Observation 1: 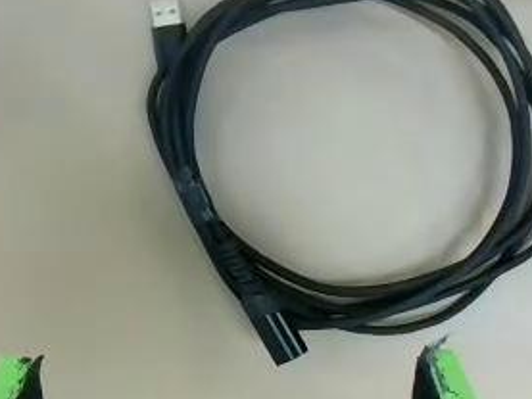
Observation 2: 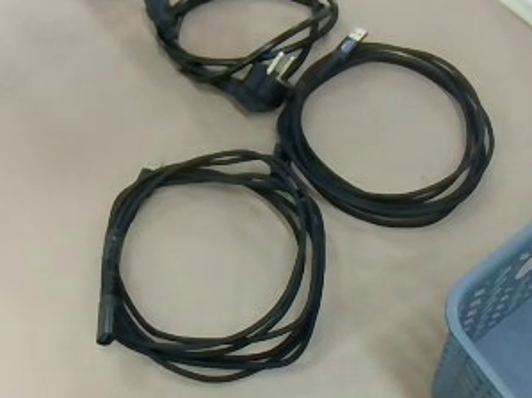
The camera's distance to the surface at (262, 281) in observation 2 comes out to 44 cm.
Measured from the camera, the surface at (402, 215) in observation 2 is 45 cm away.
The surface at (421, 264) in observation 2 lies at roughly 44 cm from the camera.
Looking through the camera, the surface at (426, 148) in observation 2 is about 49 cm away.
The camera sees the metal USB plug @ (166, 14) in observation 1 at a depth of 29 cm.
